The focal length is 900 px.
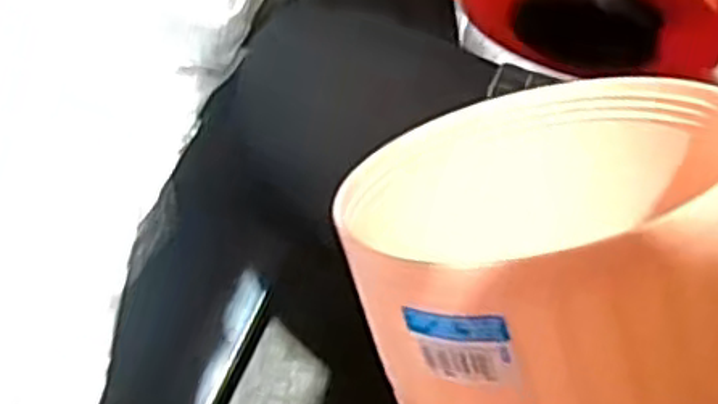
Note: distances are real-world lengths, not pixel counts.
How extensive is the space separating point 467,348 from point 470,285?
2.3 cm

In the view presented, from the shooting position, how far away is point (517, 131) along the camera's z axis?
0.349 meters

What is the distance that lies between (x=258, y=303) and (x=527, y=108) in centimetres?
60.1

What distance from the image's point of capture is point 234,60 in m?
0.469

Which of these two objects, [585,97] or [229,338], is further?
[229,338]

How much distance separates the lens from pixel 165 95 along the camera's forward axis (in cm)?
46.3

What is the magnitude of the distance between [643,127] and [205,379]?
62.7cm

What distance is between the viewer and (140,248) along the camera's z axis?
44.9 cm

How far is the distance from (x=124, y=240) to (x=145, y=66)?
0.092m

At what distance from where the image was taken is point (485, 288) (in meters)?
0.241

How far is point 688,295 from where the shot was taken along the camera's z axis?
24.4 centimetres

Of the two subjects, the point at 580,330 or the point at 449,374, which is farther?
the point at 449,374

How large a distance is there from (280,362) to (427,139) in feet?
2.421

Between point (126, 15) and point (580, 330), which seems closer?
point (580, 330)

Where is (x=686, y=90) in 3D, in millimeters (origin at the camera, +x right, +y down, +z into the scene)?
(116, -39, 322)

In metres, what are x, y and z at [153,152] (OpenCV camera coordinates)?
(-0.105, -0.026, 0.458)

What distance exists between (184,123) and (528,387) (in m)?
0.265

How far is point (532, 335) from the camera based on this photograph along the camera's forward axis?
9.66 inches

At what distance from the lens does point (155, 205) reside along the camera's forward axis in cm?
45.1

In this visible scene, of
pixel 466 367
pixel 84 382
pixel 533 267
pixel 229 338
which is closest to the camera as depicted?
pixel 533 267

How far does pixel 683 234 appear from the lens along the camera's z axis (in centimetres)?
23.9

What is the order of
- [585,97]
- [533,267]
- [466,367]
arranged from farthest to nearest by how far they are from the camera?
[585,97]
[466,367]
[533,267]

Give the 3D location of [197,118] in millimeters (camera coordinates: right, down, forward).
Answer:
(-84, -43, 461)
